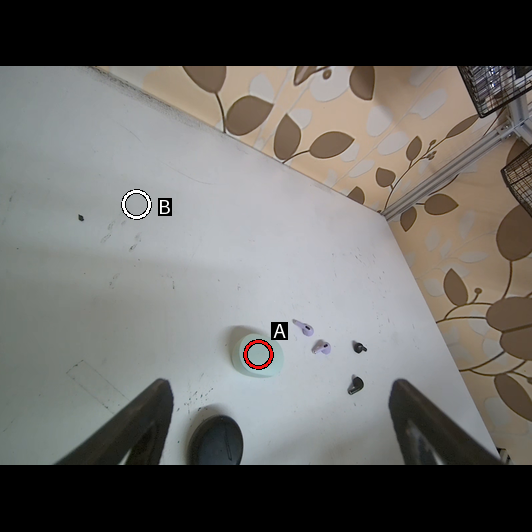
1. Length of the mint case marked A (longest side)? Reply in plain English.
Lengthwise, the mint case marked A comes in at around 6.1 cm.
